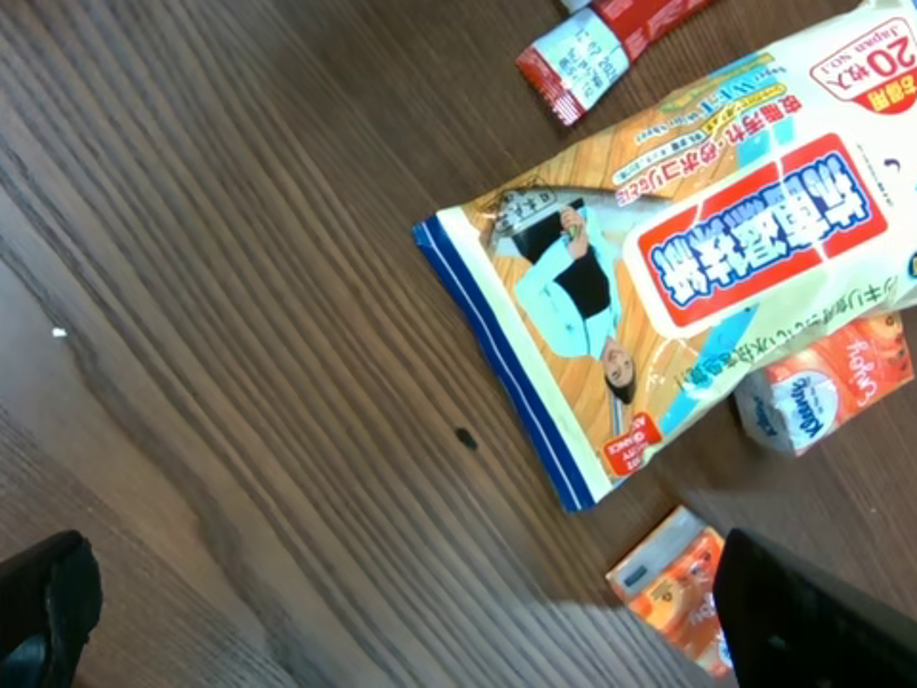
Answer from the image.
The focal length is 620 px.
After a horizontal flip of this photo, the orange packet at (663, 574) would be on which side of the gripper: right or left?

left

If this photo were rotated a quarter turn clockwise, which part would the snack bag at (791, 207) end up in, bottom or top?

bottom

For someone standing in front of the camera and facing it, is the snack bag at (791, 207) to their right or left?

left

